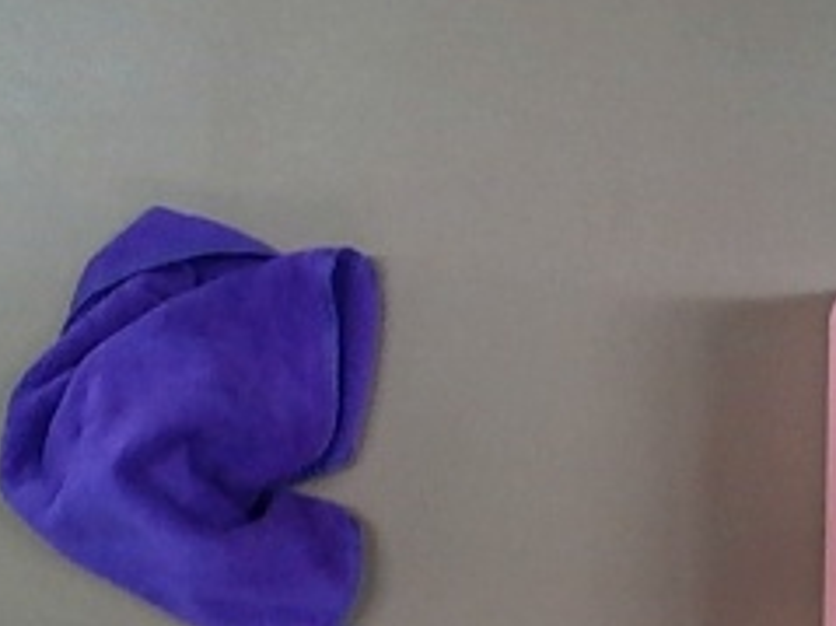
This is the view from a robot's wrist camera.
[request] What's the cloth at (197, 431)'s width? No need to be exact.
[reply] 136 millimeters
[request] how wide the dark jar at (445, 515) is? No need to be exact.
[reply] I don't see a dark jar.
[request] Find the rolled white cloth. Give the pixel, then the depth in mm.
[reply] This image doesn't seem to have a rolled white cloth in it.
